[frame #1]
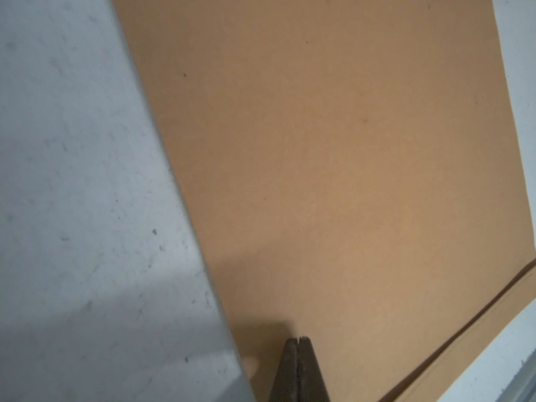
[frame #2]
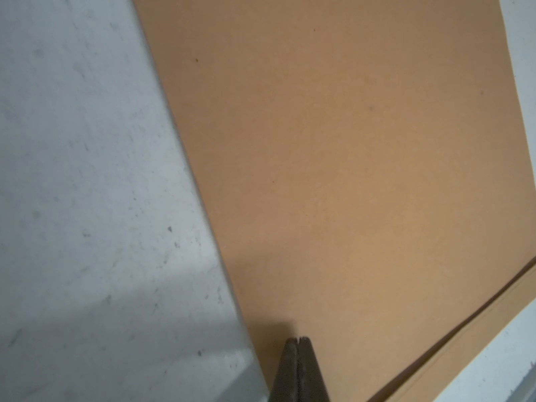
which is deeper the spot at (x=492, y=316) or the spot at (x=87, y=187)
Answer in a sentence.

The spot at (x=492, y=316) sits farther back.

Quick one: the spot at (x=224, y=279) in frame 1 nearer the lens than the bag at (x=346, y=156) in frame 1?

Yes.

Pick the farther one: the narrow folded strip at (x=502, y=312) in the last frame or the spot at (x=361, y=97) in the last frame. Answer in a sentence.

That would be the narrow folded strip at (x=502, y=312) in the last frame.

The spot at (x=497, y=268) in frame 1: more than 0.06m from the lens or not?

Yes.

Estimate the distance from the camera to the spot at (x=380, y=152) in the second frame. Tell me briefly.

0.116m from the camera.

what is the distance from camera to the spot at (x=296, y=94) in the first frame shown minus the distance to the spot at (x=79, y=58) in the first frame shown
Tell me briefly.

0.020m farther.

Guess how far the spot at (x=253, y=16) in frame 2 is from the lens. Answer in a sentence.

Its depth is about 0.097m.

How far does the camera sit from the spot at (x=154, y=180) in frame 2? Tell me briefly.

Estimated at 0.082m.

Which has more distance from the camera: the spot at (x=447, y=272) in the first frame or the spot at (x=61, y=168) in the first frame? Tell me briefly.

Probably the spot at (x=447, y=272) in the first frame.

